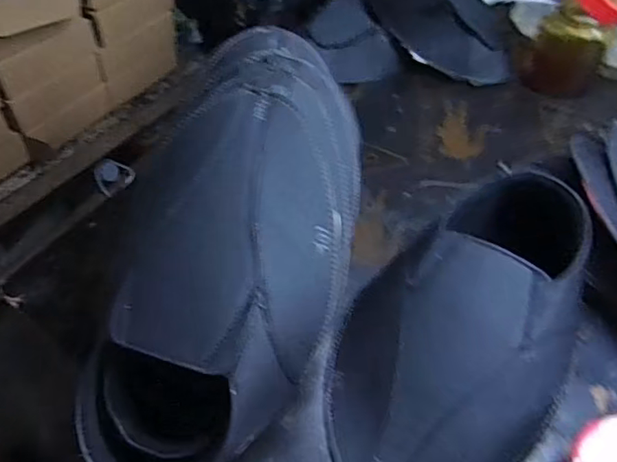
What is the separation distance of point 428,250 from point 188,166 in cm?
21.4

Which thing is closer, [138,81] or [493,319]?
[493,319]

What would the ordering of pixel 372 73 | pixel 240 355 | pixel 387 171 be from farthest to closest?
pixel 372 73 > pixel 387 171 > pixel 240 355

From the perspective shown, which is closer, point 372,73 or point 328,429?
point 328,429

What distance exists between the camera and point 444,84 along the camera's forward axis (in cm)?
73.5

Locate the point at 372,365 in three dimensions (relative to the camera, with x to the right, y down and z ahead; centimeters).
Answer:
(4.9, 11.0, 45.5)

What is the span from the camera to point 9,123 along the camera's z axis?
35.25 inches

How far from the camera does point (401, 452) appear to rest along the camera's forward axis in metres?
0.420

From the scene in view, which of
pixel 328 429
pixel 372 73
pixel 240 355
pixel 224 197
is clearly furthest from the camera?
pixel 372 73

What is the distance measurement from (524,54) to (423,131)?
170mm

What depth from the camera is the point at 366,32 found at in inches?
28.38

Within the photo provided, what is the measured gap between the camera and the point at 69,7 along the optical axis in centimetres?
86.7

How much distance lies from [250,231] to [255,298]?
0.048 meters

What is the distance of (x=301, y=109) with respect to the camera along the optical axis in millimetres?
420

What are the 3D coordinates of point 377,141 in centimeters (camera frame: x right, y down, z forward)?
(7.9, -10.9, 66.2)

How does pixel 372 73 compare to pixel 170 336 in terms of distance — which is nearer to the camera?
pixel 170 336

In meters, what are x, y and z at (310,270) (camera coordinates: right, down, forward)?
(-0.001, 0.028, 0.389)

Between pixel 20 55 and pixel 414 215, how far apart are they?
0.712 meters

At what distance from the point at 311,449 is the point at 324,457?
0.011 meters

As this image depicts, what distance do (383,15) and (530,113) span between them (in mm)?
221

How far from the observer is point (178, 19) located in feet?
3.747

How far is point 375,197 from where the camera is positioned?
603mm

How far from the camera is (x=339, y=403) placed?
44.6 cm
